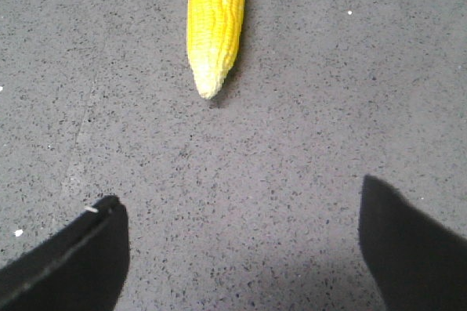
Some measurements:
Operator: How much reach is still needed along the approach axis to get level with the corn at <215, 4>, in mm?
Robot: 230 mm.
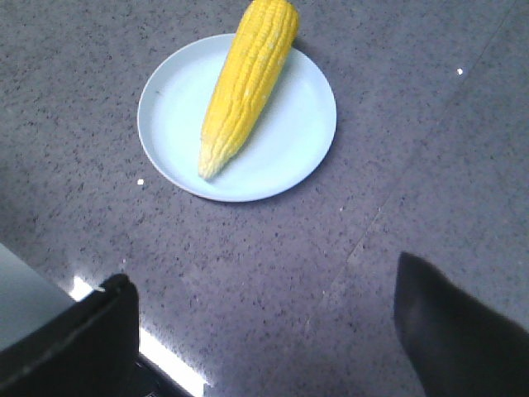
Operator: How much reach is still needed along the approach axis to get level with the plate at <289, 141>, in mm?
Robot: 280 mm.
